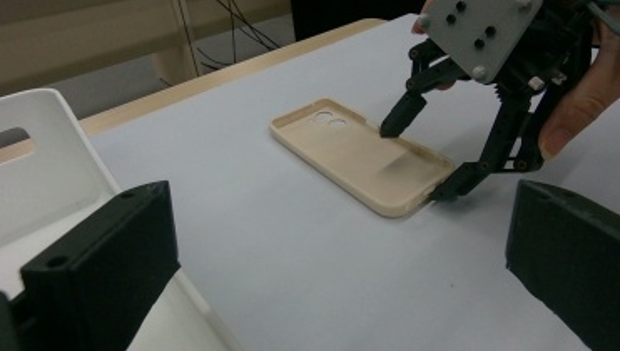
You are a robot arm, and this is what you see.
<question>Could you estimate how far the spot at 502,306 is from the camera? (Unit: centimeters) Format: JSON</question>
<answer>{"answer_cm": 20.4}</answer>
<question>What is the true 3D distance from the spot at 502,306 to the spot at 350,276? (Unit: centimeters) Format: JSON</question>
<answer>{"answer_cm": 8.7}</answer>
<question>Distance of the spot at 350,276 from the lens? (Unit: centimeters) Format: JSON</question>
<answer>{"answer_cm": 22.5}</answer>
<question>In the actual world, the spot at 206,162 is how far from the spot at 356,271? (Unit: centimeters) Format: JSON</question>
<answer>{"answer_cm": 17.3}</answer>
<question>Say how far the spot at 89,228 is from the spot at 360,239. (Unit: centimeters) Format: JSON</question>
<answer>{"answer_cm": 19.7}</answer>
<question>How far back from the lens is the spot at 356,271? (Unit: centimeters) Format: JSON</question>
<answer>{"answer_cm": 22.8}</answer>
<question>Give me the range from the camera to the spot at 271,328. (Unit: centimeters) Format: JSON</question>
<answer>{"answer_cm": 20.1}</answer>
